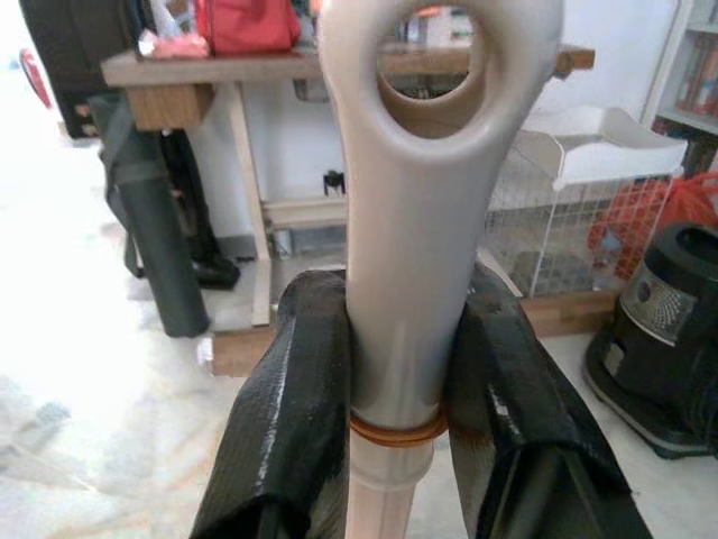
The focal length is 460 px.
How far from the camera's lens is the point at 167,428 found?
3.433 ft

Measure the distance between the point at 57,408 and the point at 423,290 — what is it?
1313mm

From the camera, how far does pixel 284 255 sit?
1.613 meters

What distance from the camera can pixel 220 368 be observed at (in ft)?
3.774

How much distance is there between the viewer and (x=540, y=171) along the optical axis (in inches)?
46.97

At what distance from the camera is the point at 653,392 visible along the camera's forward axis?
945mm

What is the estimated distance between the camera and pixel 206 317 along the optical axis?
133.1 centimetres

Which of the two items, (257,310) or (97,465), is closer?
(97,465)

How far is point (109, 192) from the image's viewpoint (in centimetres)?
108.3

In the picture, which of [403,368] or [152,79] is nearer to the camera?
[403,368]

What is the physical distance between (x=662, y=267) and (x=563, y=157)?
13.35 inches

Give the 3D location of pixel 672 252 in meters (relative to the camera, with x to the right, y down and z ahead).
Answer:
(0.626, -0.031, 0.915)

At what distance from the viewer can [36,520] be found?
88.4 centimetres

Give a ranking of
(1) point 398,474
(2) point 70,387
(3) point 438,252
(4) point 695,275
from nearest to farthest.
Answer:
(3) point 438,252, (1) point 398,474, (4) point 695,275, (2) point 70,387

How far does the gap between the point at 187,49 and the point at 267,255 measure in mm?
686

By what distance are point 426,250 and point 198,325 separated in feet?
4.348

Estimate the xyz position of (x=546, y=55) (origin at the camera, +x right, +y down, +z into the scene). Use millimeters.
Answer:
(26, -30, 64)

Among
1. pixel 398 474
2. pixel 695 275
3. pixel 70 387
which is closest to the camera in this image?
pixel 398 474

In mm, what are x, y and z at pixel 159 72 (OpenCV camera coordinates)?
(-389, -376, 879)

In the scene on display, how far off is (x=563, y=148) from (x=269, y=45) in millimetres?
720

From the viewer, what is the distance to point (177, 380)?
1170 millimetres

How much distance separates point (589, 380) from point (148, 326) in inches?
47.38

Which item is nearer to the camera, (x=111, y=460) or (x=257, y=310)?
(x=111, y=460)
